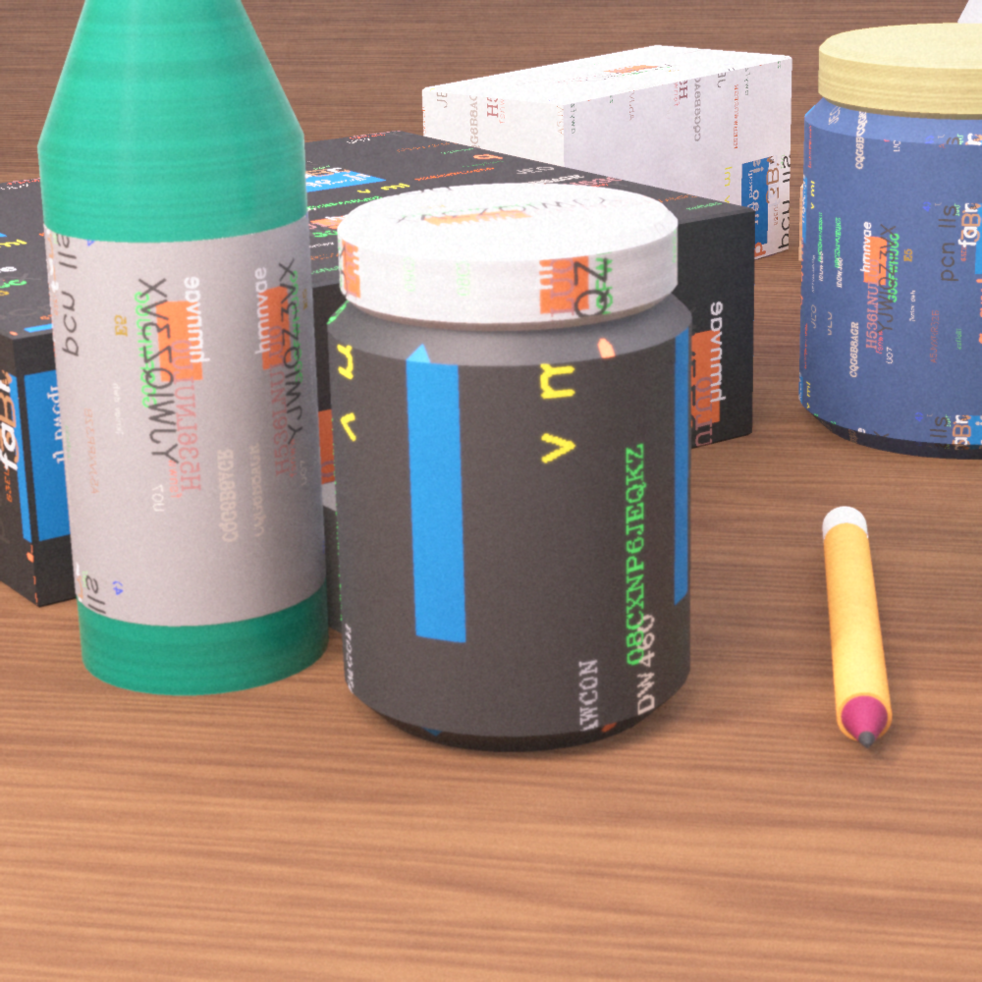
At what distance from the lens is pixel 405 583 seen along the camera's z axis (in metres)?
0.409

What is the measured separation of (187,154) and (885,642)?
174 mm

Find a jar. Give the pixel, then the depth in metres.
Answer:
(513, 463), 0.395 metres

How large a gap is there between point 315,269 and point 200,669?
0.122 meters

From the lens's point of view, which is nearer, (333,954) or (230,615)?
(333,954)

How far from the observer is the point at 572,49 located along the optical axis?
1.389 metres

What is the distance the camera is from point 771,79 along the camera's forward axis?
796 millimetres

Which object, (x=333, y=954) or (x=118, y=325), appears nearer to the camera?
(x=333, y=954)

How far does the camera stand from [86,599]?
0.453 m

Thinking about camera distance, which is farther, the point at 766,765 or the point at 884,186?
the point at 884,186

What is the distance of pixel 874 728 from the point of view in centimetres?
41.0

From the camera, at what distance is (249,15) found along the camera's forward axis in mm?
1615

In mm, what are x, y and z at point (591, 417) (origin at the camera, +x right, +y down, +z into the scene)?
(18, -13, 395)

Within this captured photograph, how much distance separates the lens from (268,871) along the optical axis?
1.235 feet

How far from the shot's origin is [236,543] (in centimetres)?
44.0

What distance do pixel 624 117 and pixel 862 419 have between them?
190mm

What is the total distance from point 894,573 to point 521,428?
14.3 cm

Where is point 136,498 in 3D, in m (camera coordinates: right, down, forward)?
(-0.069, 0.001, 0.436)
